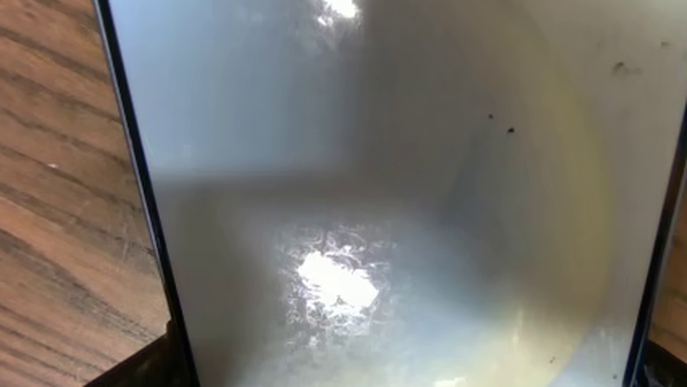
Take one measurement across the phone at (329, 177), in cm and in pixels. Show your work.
Physical span: about 7.8 cm
Opposite edges: (137, 177), (684, 177)
Span in the image = 684 - 137 = 547 px
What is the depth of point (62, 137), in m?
0.079
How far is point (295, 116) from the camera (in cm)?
6.8
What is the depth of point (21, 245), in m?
0.088
